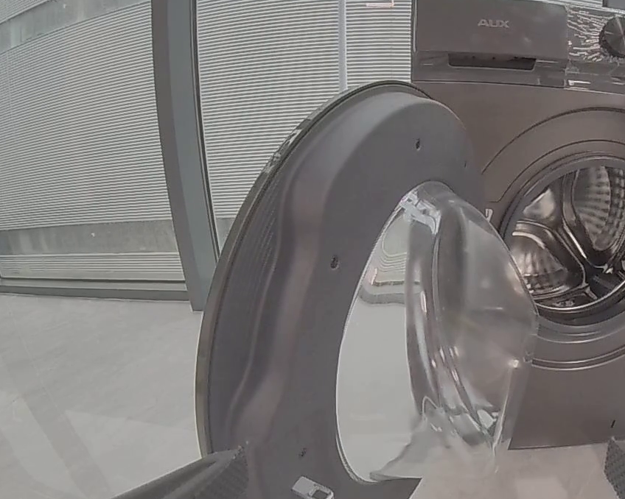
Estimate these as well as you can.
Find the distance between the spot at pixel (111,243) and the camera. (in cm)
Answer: 164.4 cm
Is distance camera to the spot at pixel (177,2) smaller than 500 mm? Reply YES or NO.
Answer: NO
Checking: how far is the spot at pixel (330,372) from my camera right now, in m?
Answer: 0.238 m
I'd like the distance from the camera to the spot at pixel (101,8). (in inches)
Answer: 50.3 in
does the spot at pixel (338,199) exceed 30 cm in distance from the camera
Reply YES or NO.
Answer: NO
